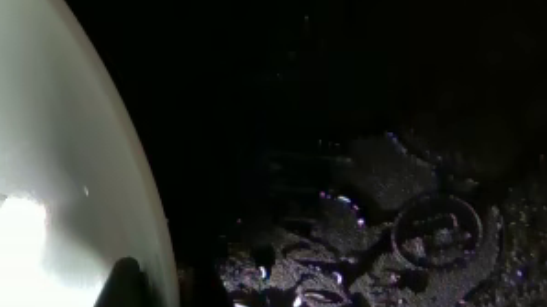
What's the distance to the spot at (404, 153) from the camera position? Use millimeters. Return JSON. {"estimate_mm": 129}
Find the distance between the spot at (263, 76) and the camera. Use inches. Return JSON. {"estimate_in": 4.8}
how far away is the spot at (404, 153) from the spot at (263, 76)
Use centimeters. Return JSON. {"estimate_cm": 3.3}
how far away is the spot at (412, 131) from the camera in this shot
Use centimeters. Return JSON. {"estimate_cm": 12.8}
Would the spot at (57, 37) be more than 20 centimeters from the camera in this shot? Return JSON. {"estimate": false}
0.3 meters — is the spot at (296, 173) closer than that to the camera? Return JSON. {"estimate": true}
